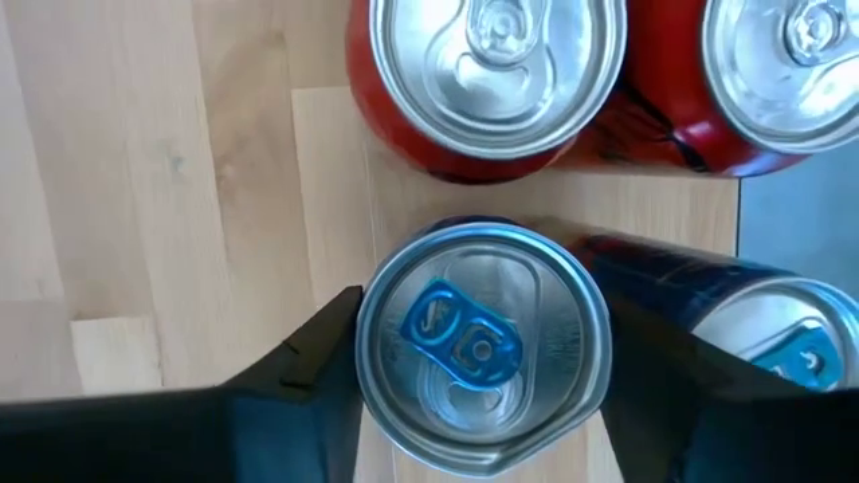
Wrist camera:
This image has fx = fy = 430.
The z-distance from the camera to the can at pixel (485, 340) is 8 cm.
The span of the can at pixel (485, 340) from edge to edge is 5 cm.
